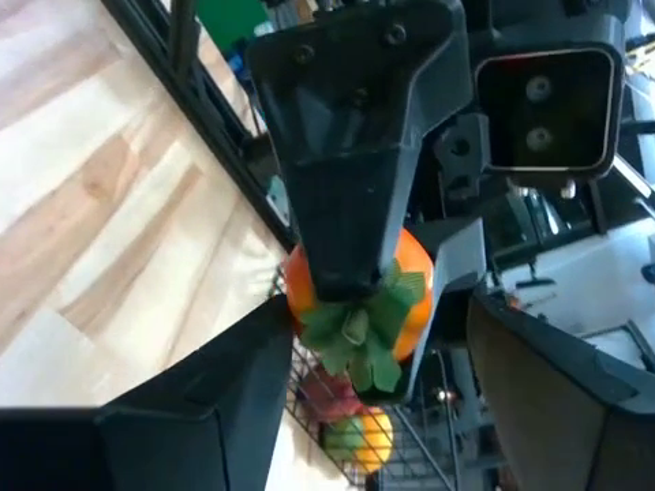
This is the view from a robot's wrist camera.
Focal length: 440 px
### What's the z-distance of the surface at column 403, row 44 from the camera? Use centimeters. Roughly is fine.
Roughly 11 cm.

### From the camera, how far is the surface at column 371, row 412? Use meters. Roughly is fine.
Roughly 0.53 m from the viewpoint.

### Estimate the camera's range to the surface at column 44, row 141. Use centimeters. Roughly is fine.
Looks like 32 cm.

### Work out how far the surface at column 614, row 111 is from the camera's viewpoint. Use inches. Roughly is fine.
Looks like 6 in.

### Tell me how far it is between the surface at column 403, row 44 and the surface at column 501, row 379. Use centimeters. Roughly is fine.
Close to 8 cm.

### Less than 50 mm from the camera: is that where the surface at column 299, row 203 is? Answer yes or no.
no

